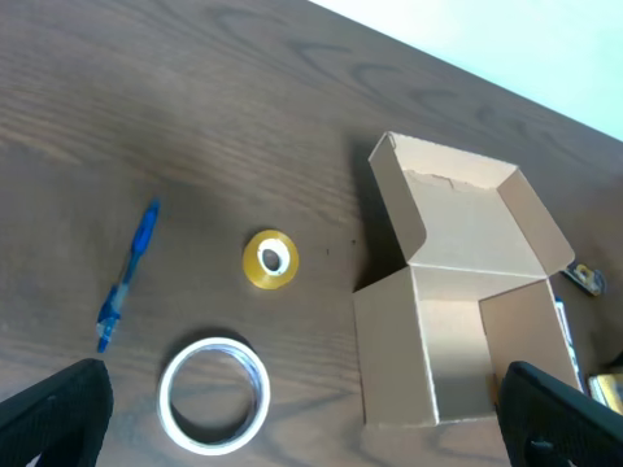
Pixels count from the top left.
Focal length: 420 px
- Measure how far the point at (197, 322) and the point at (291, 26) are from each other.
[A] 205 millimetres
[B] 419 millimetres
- B
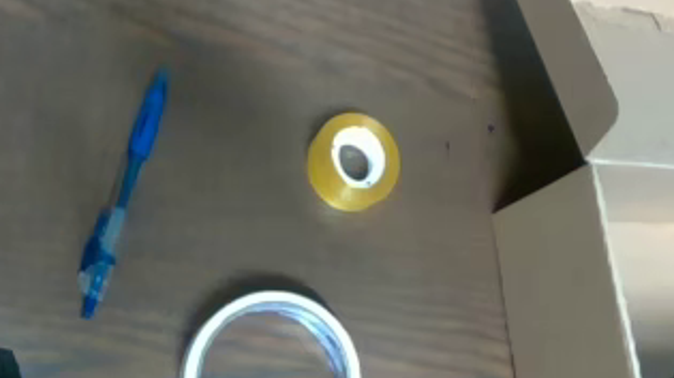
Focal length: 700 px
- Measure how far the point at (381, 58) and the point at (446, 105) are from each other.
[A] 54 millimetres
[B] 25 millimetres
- A
